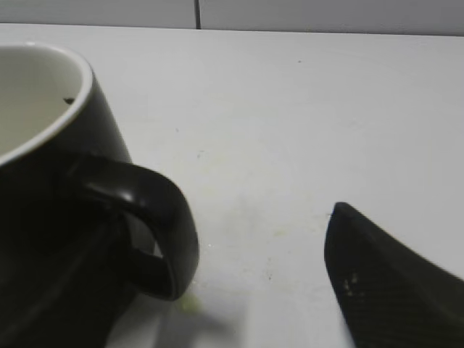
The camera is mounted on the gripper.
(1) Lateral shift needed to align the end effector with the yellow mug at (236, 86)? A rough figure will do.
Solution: no yellow mug in view
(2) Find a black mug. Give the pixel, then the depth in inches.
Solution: (51, 182), 4 inches
